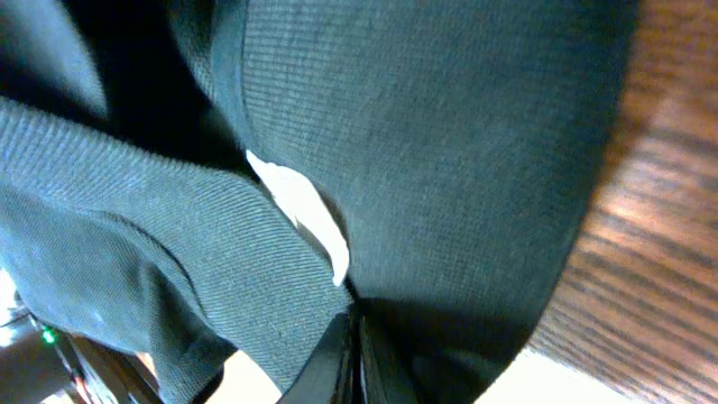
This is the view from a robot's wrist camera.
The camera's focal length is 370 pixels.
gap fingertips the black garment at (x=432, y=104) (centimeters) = 6
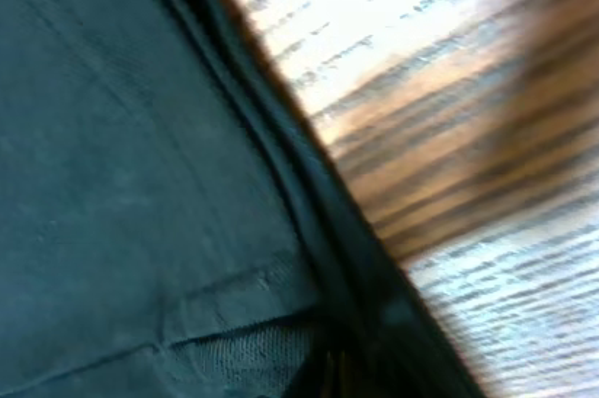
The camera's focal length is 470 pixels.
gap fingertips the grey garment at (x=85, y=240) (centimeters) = 8
